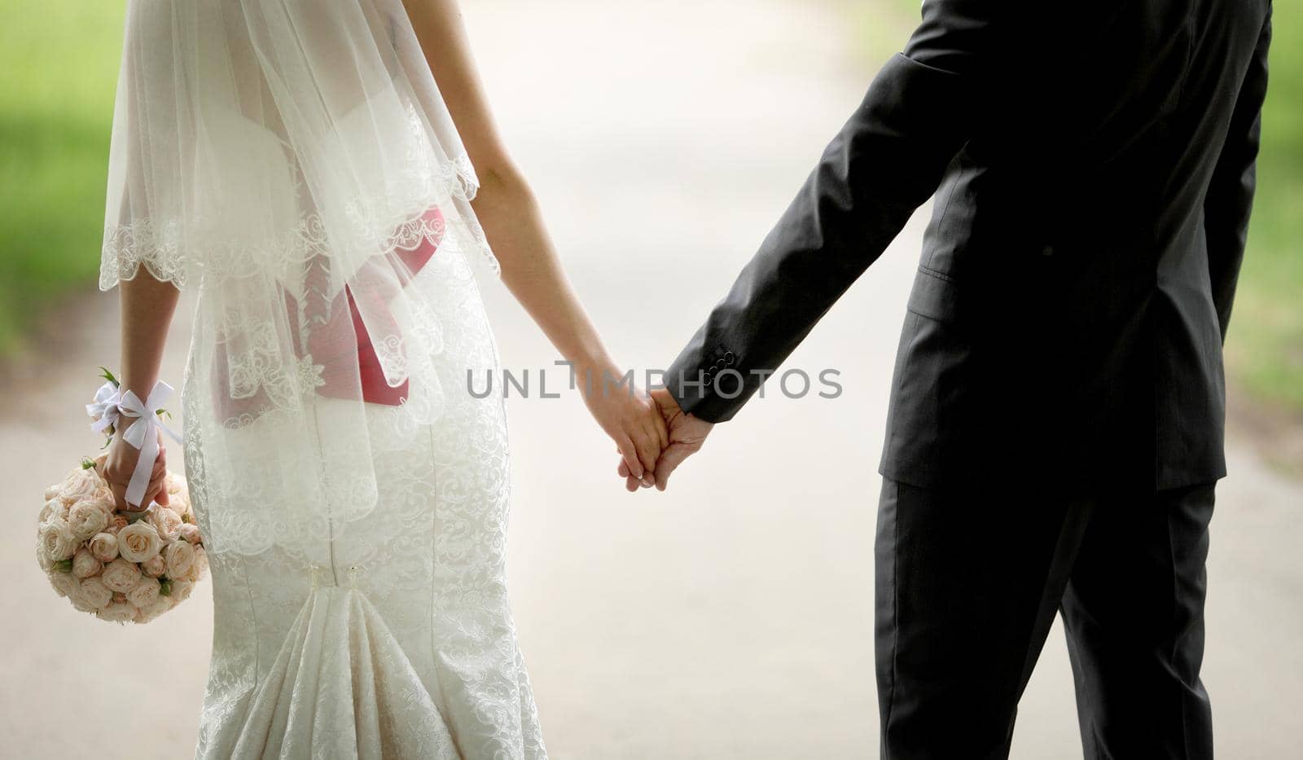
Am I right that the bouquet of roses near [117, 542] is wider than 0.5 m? Nope.
